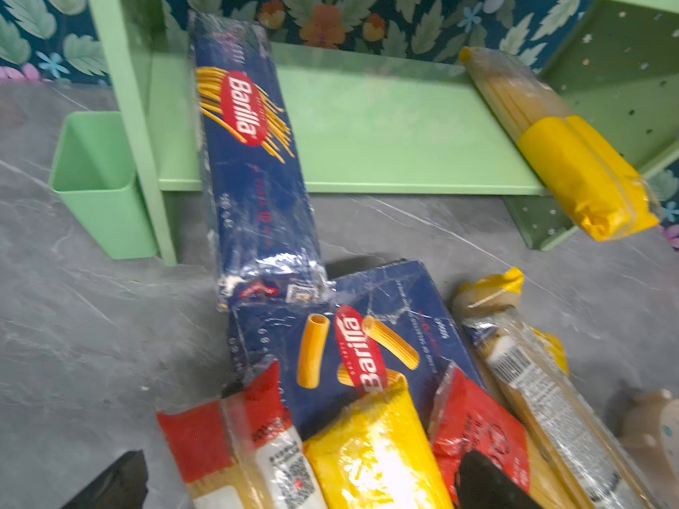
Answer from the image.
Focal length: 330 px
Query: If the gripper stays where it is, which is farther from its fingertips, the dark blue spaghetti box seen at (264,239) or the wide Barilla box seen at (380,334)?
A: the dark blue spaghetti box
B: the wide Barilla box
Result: B: the wide Barilla box
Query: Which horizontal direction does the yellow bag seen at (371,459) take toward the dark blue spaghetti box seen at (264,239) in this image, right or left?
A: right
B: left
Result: B: left
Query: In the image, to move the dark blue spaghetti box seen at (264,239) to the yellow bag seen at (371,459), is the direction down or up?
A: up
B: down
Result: B: down
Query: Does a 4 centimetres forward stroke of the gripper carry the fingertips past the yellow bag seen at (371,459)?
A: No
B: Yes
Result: A: No
